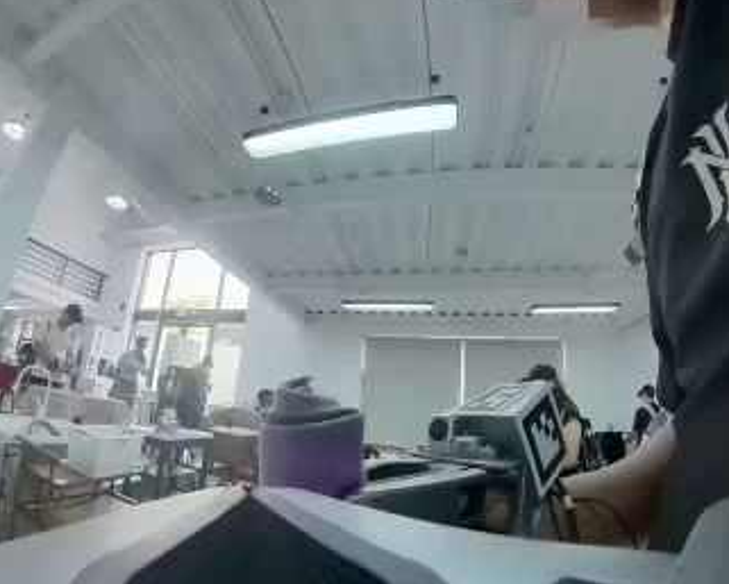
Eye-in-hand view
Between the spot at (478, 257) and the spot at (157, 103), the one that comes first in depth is the spot at (157, 103).
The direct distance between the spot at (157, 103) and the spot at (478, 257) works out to 3.5 metres.
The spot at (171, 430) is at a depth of 2.3 metres.
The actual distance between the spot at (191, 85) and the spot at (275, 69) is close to 0.5 metres.
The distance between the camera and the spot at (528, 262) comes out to 4.1 metres.
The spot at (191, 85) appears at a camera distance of 1.7 metres.
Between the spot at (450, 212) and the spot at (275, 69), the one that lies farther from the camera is the spot at (450, 212).
